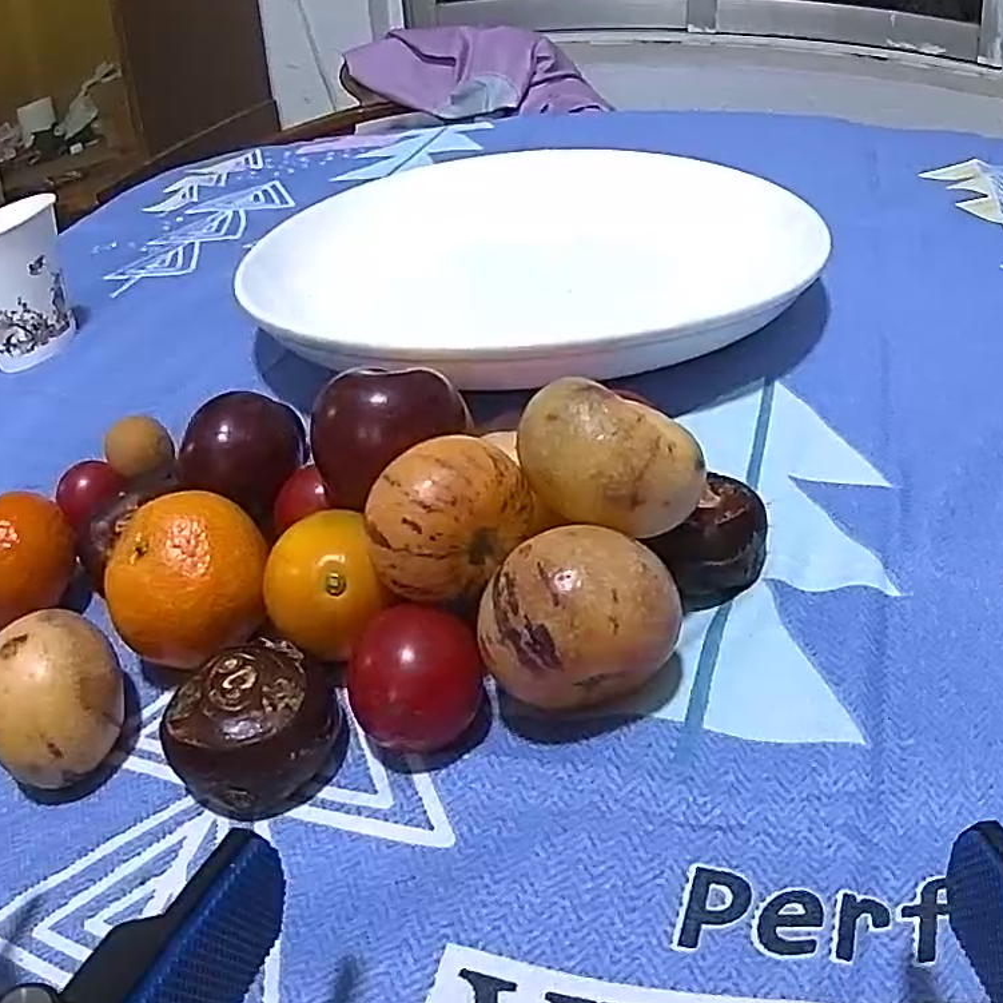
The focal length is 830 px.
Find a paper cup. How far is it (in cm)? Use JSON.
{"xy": [2, 259], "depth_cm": 30.6}
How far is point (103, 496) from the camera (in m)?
0.23
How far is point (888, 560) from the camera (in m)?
0.23
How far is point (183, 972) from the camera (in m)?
0.08
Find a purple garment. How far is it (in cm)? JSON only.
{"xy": [454, 72], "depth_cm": 101.5}
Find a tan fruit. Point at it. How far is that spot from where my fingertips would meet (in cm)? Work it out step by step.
Where the fingertips would meet: at (626, 827), depth ~ 12.9 cm
Tan fruit: at (581, 615), depth ~ 16.2 cm
Ahead = object depth - fingertip depth = 16.2 - 12.9 = 3.3 cm
Right of the fingertips ~ -0.9 cm
Down from the fingertips ~ -3.4 cm
Straight-line distance = sqrt(ahead**2 + right**2 + down**2) = sqrt(3.3**2 + (-0.9)**2 + (-3.4)**2) = 4.8 cm
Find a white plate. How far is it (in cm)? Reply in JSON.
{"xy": [536, 266], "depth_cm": 36.2}
